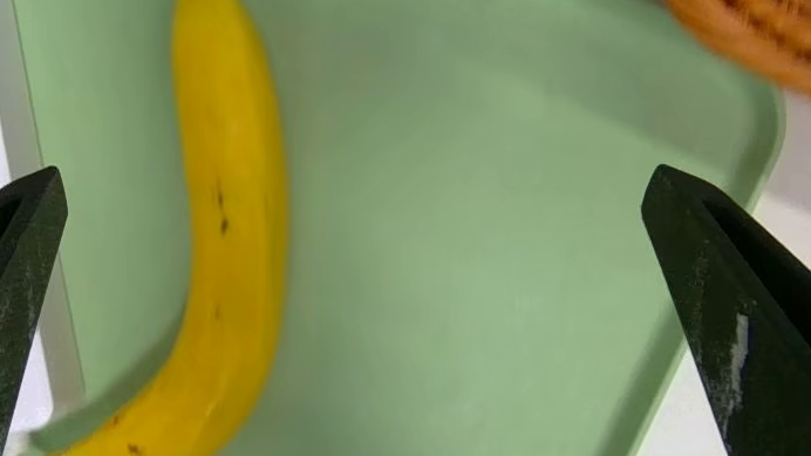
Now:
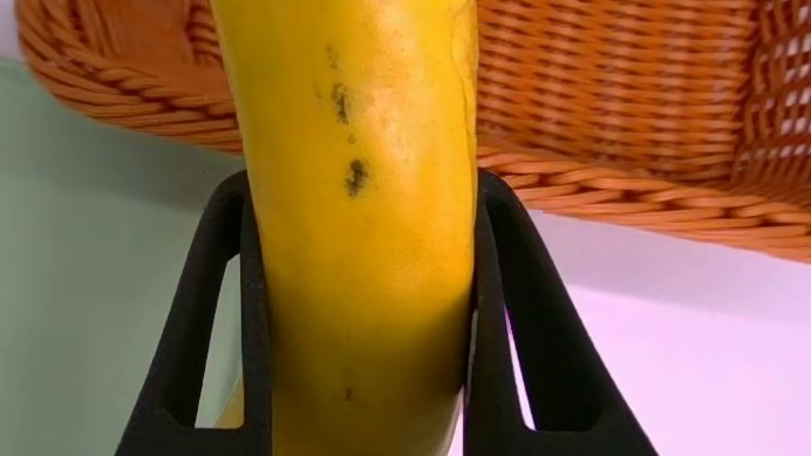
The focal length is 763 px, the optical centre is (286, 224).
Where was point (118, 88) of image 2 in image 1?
[751, 26]
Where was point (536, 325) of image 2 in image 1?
on the gripper
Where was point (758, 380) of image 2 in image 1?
out of view
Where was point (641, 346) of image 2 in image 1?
out of view
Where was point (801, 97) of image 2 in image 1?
out of view
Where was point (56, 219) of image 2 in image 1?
[522, 125]
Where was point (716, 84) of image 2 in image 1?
out of view
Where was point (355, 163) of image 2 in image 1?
moved
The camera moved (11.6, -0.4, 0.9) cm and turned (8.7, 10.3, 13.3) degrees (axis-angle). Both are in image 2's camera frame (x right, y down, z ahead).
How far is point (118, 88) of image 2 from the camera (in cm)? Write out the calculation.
Same point in image 1: (751, 26)
Lens distortion: small
Corrected for the turn = (751, 26) rotated by (-8.7, -10.3, -13.3) degrees = (532, 81)
Shift in x = 532 - 118 = 414 px
Pixels from centre = 532 - 286 = 246 px
Depth = (focal length * move right - pixels from centre * move ahead) / shift = (763 * 11.6 - 246 * 0.9) / 414 = (8850.8 - 221.4) / 414 = 8629.4 / 414 = 20.8 cm
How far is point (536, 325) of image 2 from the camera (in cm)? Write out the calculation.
Same point in image 1: it moves with the camera, so can't triangulate
Depth ~ 9.3 cm
